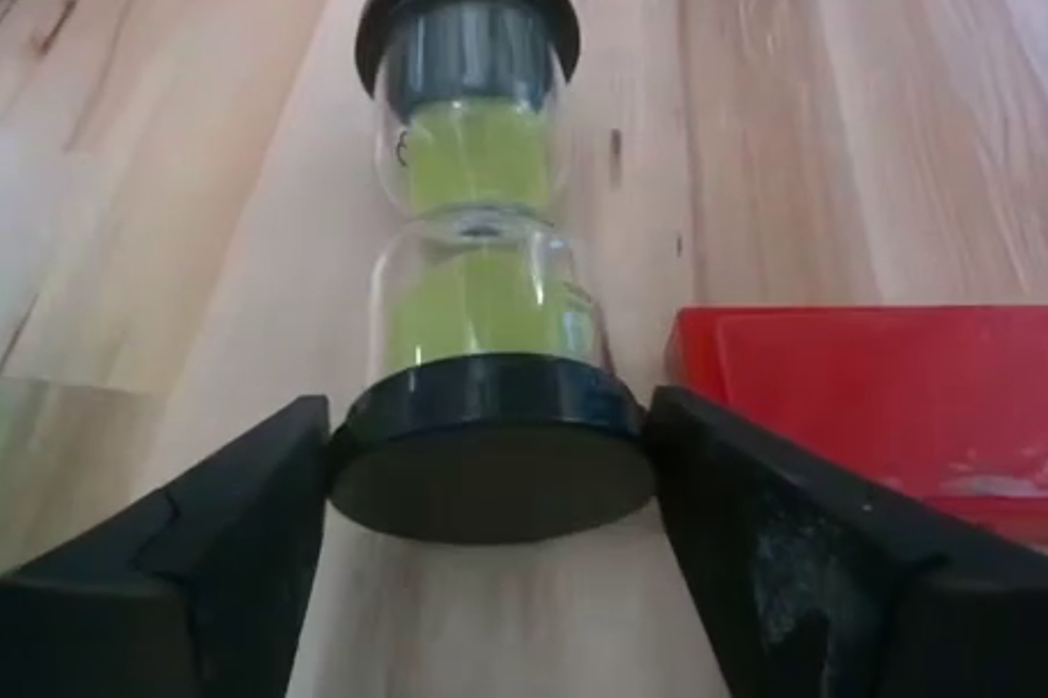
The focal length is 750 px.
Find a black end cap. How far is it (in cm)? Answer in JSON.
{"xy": [483, 448], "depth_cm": 9.2}
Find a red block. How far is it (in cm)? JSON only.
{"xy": [954, 400], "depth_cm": 11.1}
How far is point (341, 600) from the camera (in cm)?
11.9
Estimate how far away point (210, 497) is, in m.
0.071
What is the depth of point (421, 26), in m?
0.140
